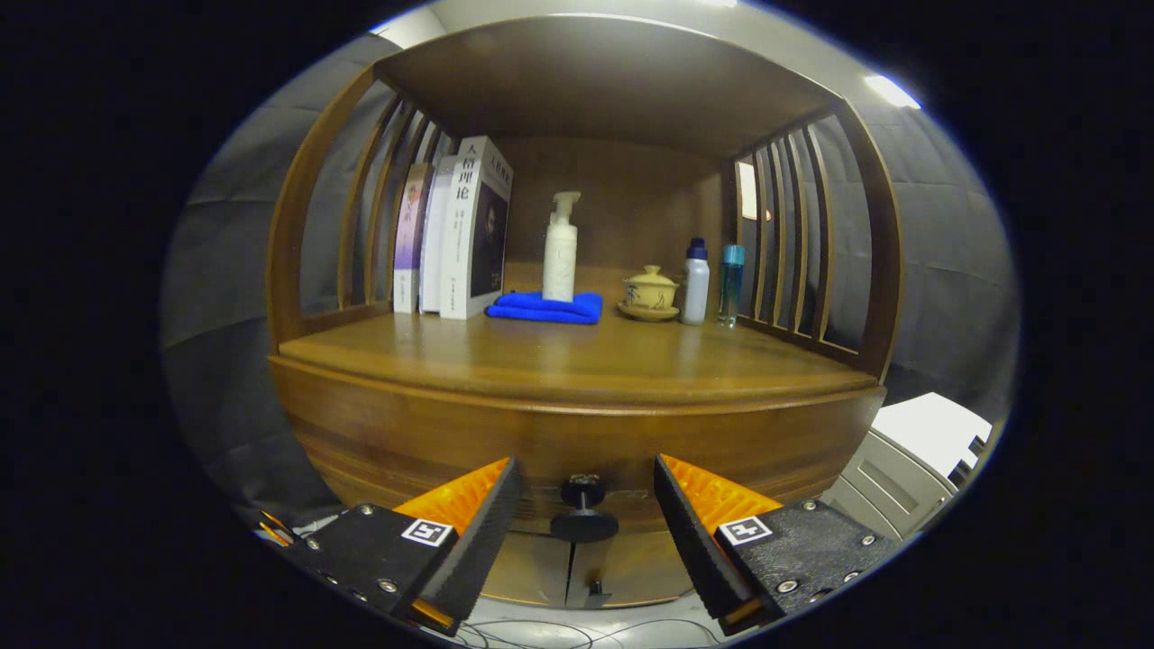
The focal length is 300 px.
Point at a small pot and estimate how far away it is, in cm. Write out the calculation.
Location: (651, 289)
Endpoints: (624, 284), (675, 289)
Size in the image = √((675 − 624)² + (289 − 284)²) = 51 px
Actual size ≈ 7.1 cm
Distance from the camera = focal length × actual size ÷ size in the image = 300 × 7.1 ÷ 51 = 41.8 cm
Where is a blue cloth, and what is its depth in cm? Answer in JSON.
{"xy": [518, 305], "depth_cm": 35.5}
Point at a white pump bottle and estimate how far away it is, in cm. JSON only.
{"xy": [563, 233], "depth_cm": 37.3}
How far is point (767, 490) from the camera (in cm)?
17.0
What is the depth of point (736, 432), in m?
0.15
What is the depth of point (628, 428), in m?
0.15
